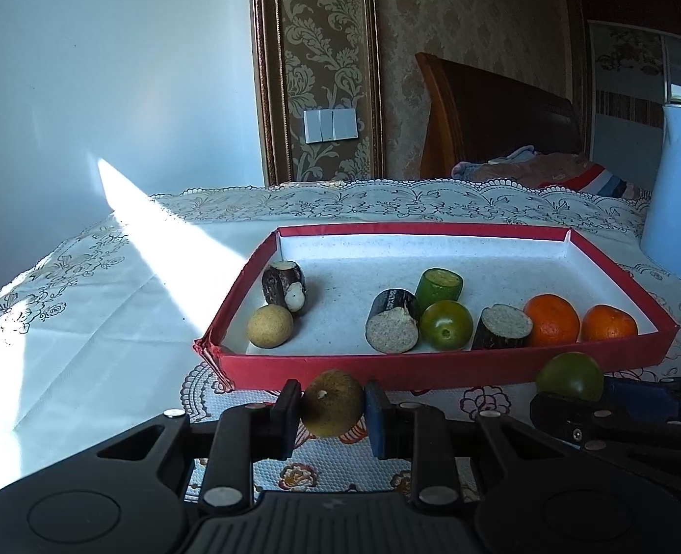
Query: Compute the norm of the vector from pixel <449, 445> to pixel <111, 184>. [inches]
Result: 35.0 in
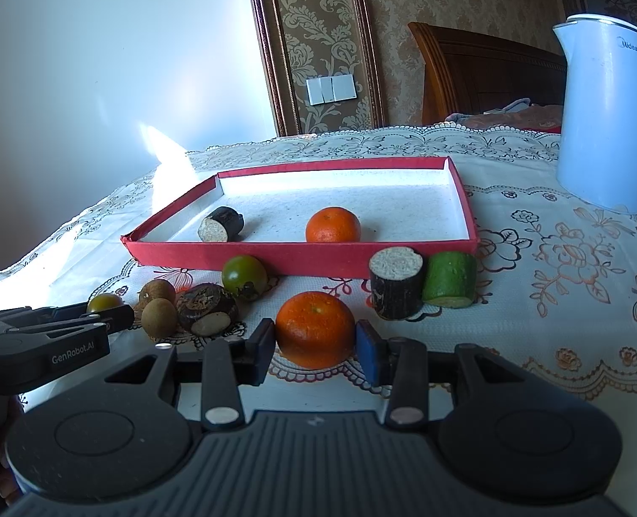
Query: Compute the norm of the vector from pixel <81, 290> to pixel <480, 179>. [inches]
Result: 19.2 in
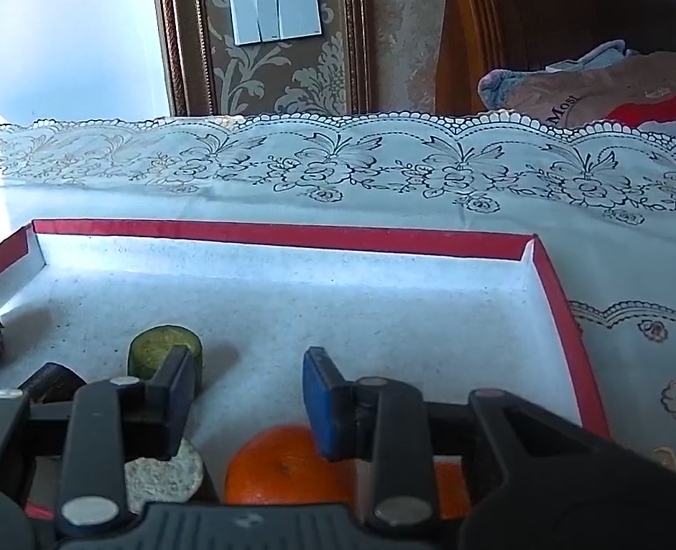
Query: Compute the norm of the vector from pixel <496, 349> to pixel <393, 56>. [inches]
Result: 39.0 in
